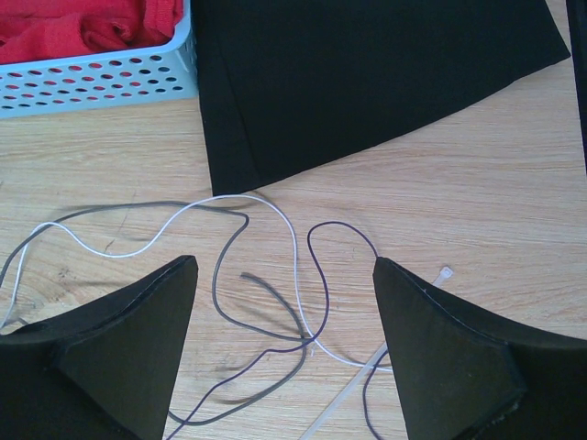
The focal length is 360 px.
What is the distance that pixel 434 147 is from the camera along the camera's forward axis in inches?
12.26

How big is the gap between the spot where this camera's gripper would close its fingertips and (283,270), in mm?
152

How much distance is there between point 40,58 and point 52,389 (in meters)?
0.278

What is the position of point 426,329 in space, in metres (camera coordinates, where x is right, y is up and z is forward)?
(0.034, -0.028, 0.093)

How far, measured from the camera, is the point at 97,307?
90 mm

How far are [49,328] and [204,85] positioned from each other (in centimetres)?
26.6

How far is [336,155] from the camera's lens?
1.013 ft

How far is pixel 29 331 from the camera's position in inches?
2.86

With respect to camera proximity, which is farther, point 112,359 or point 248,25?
point 248,25

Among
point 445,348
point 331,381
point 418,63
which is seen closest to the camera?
point 445,348

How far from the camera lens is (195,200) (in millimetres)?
311

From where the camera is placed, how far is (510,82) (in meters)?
0.311

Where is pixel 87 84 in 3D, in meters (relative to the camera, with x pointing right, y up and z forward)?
(-0.163, 0.108, 0.280)

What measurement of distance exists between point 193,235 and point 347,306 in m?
0.141

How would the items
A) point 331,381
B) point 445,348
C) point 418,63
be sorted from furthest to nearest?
1. point 418,63
2. point 331,381
3. point 445,348

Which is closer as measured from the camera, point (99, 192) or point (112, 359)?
point (112, 359)

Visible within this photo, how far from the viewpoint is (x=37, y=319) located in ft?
0.979

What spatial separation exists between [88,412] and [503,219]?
0.316m

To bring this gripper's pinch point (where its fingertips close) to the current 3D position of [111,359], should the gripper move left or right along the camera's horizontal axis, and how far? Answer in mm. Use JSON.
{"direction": "left", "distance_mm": 37}

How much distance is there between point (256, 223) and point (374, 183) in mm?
106

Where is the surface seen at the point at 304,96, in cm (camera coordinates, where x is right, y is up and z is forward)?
(0.8, 10.5, 30.0)

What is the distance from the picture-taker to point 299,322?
0.954ft

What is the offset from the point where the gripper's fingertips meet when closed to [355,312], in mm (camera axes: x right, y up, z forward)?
(54, -55, 143)

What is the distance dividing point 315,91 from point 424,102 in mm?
95

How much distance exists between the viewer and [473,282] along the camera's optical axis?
11.49 inches

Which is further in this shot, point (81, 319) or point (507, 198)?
point (507, 198)

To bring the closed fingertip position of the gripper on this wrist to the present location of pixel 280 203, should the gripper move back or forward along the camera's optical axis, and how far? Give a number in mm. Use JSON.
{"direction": "forward", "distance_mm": 159}
